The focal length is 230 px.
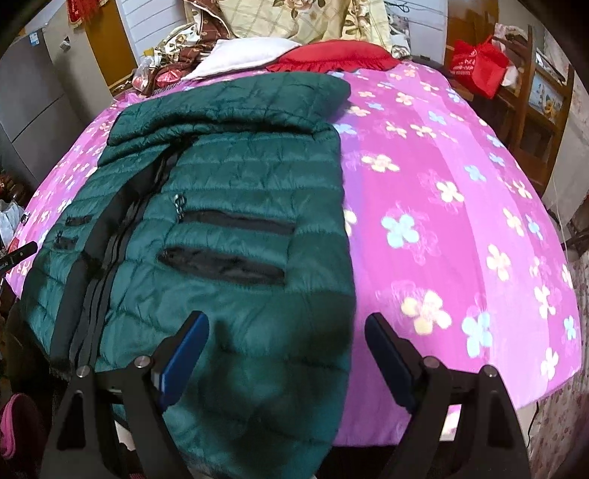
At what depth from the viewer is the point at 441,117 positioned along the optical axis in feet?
1.112

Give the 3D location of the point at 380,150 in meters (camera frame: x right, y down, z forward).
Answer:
(0.114, -0.119, 0.273)

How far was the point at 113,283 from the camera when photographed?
0.156 meters

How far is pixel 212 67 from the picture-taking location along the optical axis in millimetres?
603

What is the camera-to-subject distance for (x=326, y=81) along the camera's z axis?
297mm

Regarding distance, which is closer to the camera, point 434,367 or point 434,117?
point 434,367

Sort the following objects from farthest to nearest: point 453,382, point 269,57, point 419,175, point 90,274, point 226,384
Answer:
point 269,57 → point 419,175 → point 90,274 → point 226,384 → point 453,382

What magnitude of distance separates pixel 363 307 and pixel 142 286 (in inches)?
6.79

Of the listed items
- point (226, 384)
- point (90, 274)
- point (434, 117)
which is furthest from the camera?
point (434, 117)

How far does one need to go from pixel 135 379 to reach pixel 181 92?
45.7 cm

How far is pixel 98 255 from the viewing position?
0.176 meters

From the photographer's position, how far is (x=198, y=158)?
25.0cm

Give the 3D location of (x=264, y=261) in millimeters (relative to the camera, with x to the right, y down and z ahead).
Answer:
(-22, 15, 162)

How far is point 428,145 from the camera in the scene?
0.921 feet

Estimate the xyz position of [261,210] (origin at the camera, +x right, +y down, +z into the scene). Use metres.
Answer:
(-0.027, -0.025, 0.191)

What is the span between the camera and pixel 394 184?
23.4 centimetres

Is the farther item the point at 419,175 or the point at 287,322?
the point at 419,175

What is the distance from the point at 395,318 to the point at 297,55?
2.305 feet

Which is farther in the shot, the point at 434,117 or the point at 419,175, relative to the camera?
the point at 434,117

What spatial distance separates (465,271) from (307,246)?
15.1 centimetres

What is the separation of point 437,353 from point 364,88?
519mm

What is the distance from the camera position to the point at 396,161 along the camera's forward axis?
258mm

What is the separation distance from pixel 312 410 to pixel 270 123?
11.18 inches
